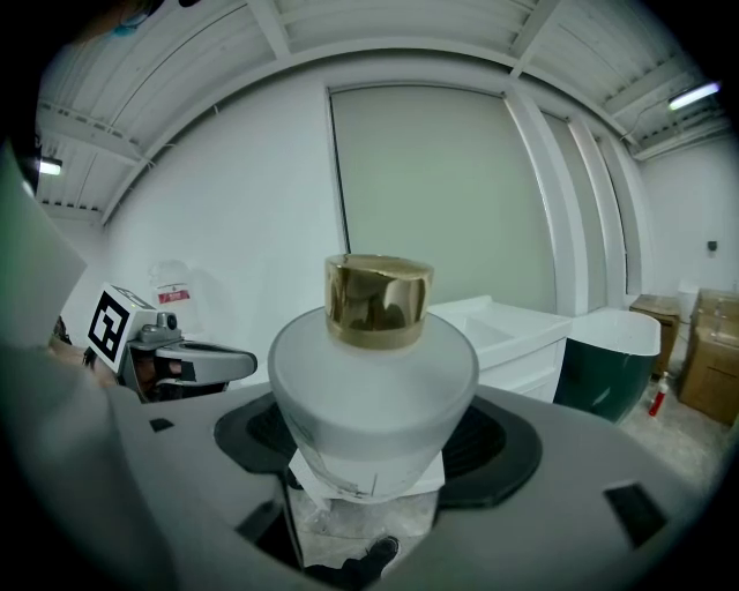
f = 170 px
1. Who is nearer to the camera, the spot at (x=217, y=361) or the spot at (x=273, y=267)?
the spot at (x=217, y=361)
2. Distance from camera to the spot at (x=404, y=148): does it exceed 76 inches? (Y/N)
N
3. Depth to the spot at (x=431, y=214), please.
approximately 38 inches
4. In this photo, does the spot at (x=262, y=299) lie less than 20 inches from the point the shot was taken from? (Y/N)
N
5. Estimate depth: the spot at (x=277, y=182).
approximately 32 inches
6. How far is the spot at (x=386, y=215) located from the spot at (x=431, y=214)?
approximately 11 inches
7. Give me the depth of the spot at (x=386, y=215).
approximately 39 inches
